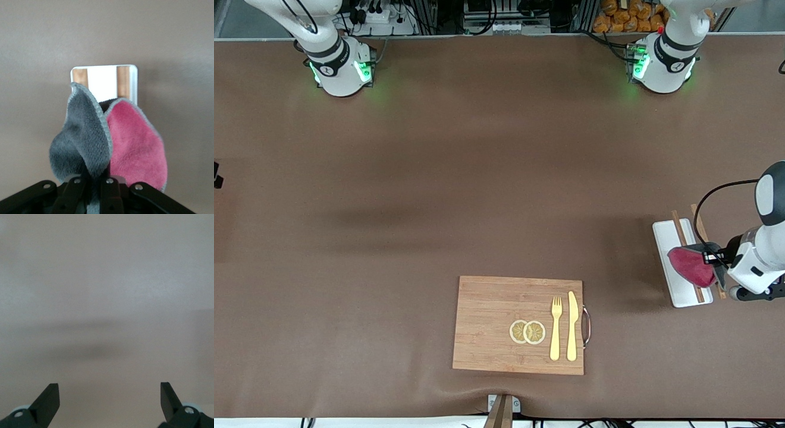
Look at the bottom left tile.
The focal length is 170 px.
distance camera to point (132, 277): 55.2 cm.
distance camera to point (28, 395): 62.8 cm.
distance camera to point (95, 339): 58.5 cm.
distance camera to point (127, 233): 53.8 cm.
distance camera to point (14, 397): 63.4 cm.
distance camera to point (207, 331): 54.7 cm.
